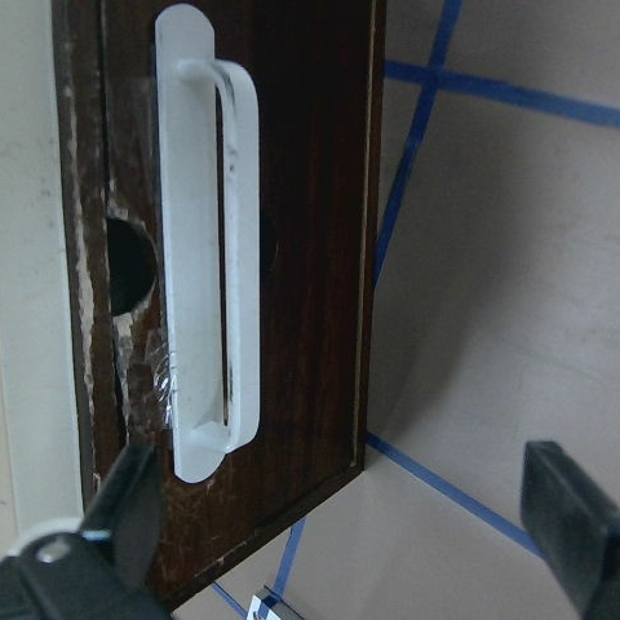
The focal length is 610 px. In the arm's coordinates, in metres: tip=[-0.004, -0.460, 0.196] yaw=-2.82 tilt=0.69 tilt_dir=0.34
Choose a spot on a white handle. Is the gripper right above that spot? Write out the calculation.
White handle: pixel (189, 71)
Going straight down, the gripper lands at: (581, 313)
Offset right in the picture ~ -0.099 m
Offset up in the picture ~ 0.111 m
Picture right, in the arm's axes = (cos(yaw), sin(yaw)) = (cos(-2.82), sin(-2.82)) = (-0.949, -0.316)
Picture up, in the arm's axes = (-sin(yaw), cos(yaw)) = (0.316, -0.949)
Move = offset right * picture right + offset up * picture up = -0.099 * (-0.949, -0.316) + 0.111 * (0.316, -0.949) = (0.129, -0.074) m
New position = tip + move = (-0.004, -0.460) + (0.129, -0.074) = (0.125, -0.534) m
Distance to move = sqrt(0.129**2 + (-0.074)**2) = 0.149 m
Lined up (within 0.02 m)? 0.149 >= 0.02, so no
